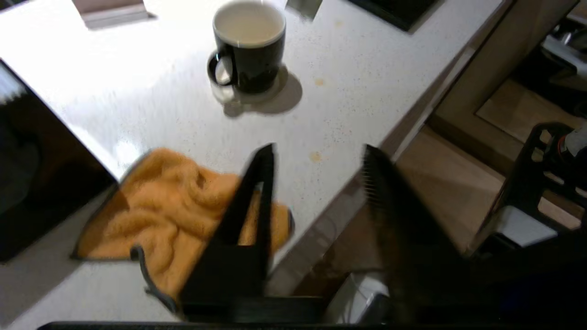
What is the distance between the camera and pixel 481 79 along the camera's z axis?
119.1 cm

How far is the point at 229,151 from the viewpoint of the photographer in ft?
1.29

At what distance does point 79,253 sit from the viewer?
1.029ft

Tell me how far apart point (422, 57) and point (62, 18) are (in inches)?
23.84

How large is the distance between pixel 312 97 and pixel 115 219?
30.3cm

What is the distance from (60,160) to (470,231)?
1.40 meters

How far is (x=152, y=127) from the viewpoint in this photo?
40.1cm

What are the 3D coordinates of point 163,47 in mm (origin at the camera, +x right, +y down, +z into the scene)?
(-211, -195, 475)

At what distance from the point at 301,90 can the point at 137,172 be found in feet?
0.83

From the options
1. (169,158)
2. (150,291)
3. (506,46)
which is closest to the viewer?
(150,291)

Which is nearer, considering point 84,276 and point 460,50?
point 84,276

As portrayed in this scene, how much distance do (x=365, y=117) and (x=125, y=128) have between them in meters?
0.33

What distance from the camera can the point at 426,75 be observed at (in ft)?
1.58

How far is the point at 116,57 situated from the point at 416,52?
490mm

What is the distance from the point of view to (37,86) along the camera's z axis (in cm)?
41.8

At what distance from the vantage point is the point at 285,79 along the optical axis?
0.46 meters

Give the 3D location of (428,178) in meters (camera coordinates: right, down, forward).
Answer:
(0.611, 0.044, 1.349)

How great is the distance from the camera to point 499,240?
408 millimetres

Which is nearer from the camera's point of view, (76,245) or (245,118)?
(76,245)

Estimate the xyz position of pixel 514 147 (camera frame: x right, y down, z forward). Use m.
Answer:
(0.960, -0.092, 1.286)

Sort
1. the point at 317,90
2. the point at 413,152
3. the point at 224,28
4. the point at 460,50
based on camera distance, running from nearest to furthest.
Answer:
the point at 224,28 < the point at 317,90 < the point at 460,50 < the point at 413,152

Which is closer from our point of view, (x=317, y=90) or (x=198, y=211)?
(x=198, y=211)

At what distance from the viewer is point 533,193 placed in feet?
1.46
